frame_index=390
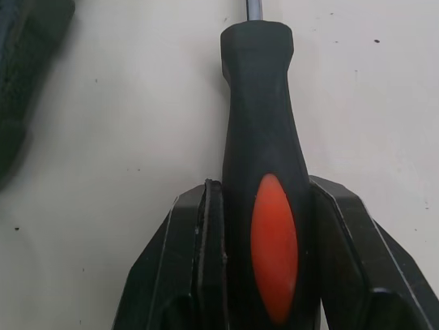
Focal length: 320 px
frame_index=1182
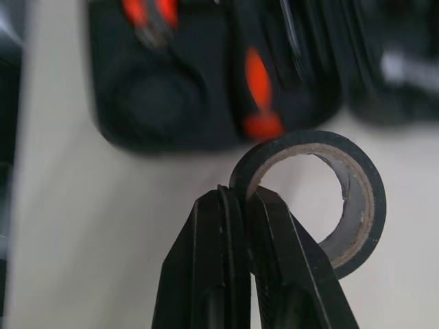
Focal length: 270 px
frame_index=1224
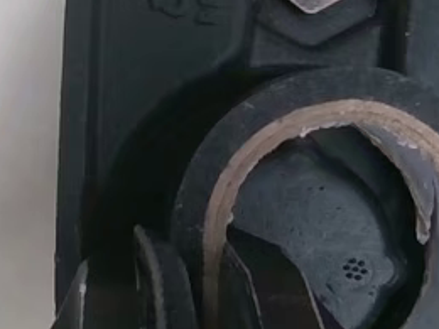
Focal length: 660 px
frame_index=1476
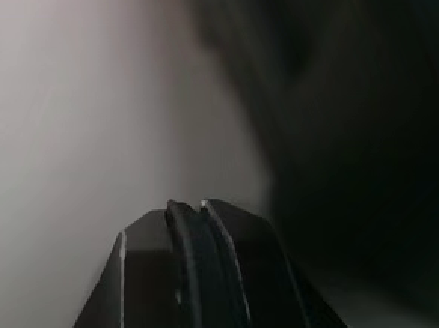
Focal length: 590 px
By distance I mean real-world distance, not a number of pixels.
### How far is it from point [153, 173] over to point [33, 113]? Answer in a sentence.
The distance of point [153, 173] from point [33, 113] is about 2.7 centimetres.

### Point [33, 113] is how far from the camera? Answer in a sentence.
Point [33, 113] has a depth from the camera of 11.0 centimetres.

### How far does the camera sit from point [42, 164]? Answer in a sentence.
The camera is separated from point [42, 164] by 10.4 centimetres.

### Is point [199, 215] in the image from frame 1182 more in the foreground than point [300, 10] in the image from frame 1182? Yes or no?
yes

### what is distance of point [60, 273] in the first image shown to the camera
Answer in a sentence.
From the lens, point [60, 273] in the first image shown is about 9.7 centimetres away.

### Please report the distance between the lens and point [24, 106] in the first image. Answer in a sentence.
Point [24, 106] in the first image lies at roughly 10.1 centimetres from the camera.

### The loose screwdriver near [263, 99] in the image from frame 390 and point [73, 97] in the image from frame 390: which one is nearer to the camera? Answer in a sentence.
Between the loose screwdriver near [263, 99] in the image from frame 390 and point [73, 97] in the image from frame 390, the one that comes first in depth is the loose screwdriver near [263, 99] in the image from frame 390.

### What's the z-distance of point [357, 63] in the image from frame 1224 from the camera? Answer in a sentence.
The depth at point [357, 63] in the image from frame 1224 is 10.5 centimetres.

